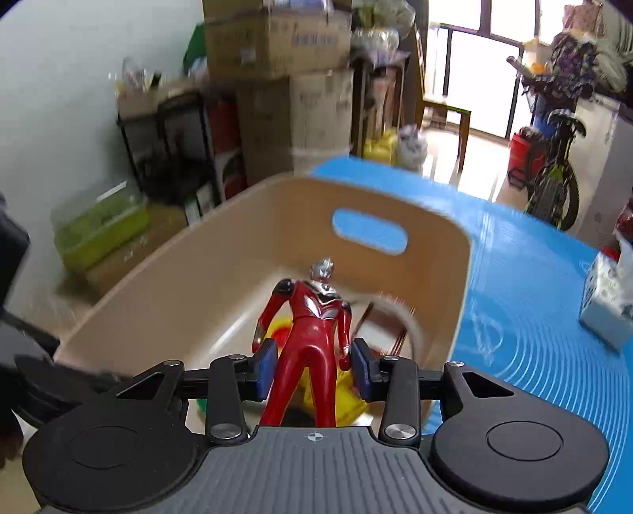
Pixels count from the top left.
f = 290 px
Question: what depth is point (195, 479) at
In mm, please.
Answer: 41

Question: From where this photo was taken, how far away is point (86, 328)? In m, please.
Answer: 0.147

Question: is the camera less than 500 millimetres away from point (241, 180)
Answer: No.

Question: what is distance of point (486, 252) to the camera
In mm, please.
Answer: 384

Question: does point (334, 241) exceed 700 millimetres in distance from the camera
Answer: No.

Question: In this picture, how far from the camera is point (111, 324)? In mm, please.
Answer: 167

